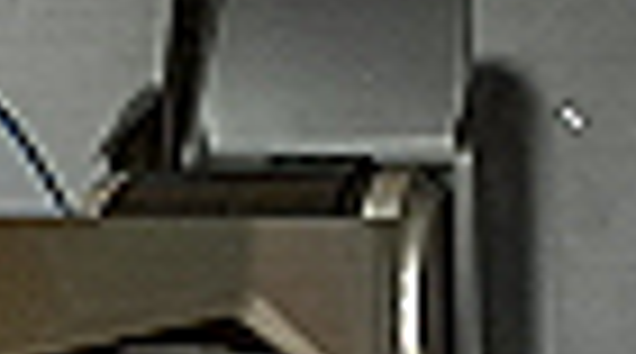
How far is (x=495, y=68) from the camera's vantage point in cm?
40.7

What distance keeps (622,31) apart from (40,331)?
0.306 m

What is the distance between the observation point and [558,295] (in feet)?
1.267

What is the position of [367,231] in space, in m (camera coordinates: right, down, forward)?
(0.020, 0.021, 0.319)

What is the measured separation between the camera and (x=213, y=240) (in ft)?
0.838

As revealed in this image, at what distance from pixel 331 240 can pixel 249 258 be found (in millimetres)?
43

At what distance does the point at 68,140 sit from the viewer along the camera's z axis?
0.526 metres

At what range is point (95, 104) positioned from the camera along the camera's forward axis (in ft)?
1.710

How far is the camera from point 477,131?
38.6 cm

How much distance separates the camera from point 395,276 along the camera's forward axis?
332mm

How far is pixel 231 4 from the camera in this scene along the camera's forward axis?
0.529 m

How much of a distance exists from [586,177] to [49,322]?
27.1cm

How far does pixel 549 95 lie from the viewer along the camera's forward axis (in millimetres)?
397

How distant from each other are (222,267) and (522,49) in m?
0.217

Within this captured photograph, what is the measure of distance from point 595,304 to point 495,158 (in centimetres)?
8.3

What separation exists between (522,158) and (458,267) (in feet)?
0.238

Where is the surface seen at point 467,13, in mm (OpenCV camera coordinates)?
(82, -89, 438)

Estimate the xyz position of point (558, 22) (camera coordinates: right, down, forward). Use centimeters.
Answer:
(12.1, -7.7, 40.0)
